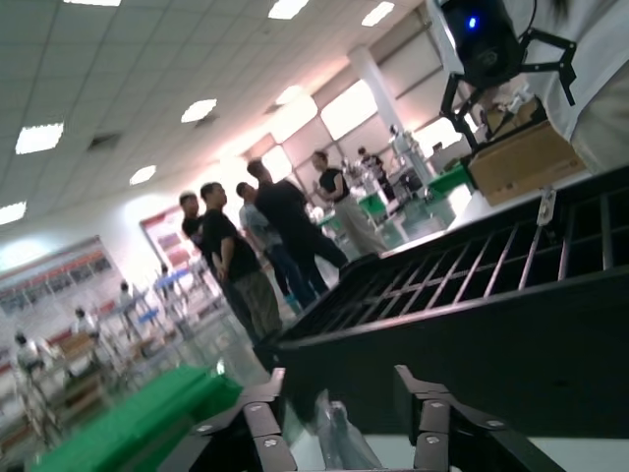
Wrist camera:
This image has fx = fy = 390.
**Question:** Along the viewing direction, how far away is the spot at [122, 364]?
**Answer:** 249.4 in

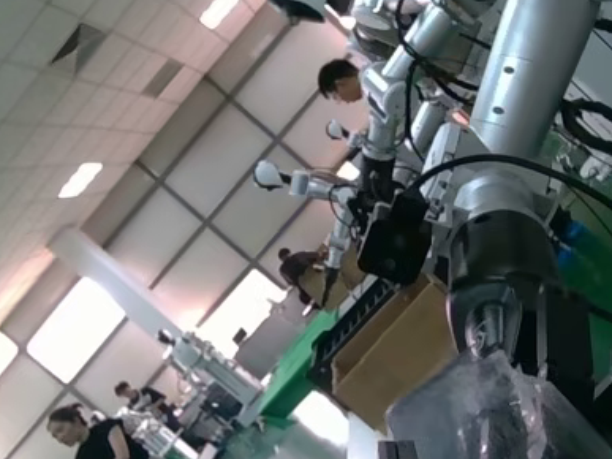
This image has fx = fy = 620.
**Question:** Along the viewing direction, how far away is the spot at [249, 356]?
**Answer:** 271.0 in

